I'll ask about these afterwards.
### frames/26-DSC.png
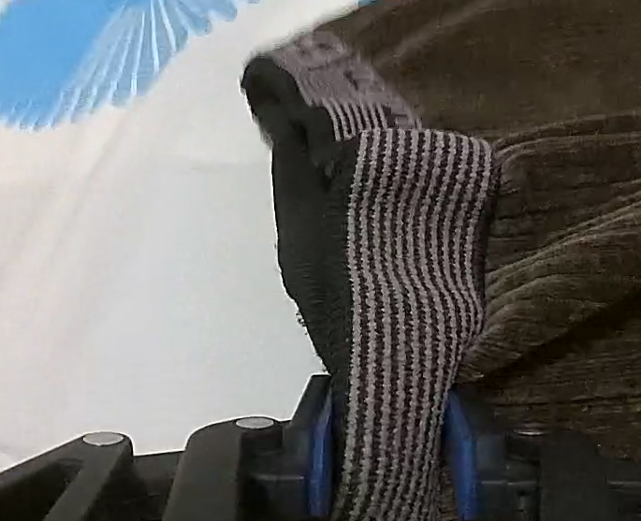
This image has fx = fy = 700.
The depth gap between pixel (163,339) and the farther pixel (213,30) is 10.7 centimetres.
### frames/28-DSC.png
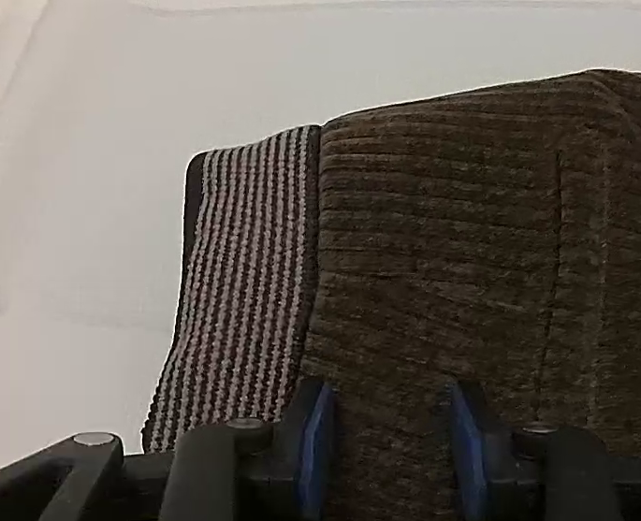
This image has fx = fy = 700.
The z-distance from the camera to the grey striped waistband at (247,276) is 17.8 centimetres.
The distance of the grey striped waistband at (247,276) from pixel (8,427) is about 13.8 centimetres.
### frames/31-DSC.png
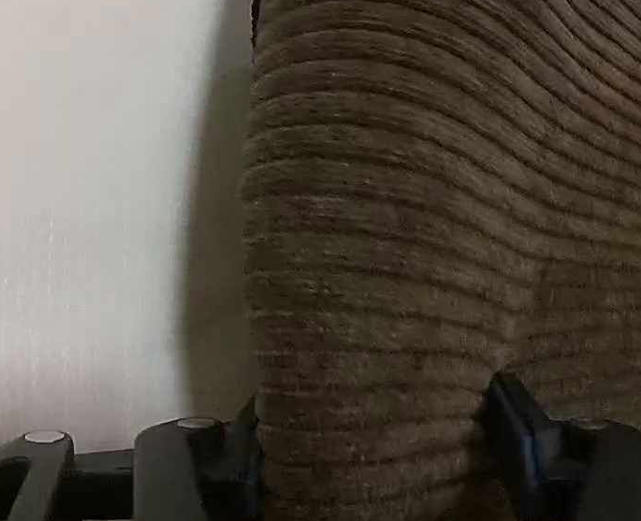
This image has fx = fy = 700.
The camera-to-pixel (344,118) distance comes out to 13.5 centimetres.
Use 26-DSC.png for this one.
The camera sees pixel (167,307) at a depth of 29.3 centimetres.
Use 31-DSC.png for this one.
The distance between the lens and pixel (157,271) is 19.3 centimetres.
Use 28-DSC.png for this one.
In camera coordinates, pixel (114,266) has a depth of 26.4 centimetres.
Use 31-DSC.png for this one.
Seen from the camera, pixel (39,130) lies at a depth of 18.7 centimetres.
